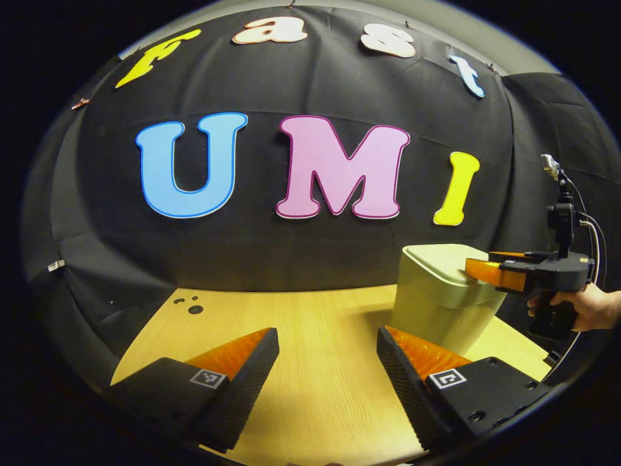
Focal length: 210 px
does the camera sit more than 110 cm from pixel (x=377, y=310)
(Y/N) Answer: N
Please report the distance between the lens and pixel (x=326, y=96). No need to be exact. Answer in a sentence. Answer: The range from the camera to pixel (x=326, y=96) is 43 cm.
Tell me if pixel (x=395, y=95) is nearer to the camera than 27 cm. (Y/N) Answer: N
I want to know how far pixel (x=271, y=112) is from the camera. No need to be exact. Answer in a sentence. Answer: The picture puts pixel (x=271, y=112) at a depth of 43 cm.
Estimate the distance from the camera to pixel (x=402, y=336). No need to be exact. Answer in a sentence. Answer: The camera sees pixel (x=402, y=336) at a depth of 12 cm.
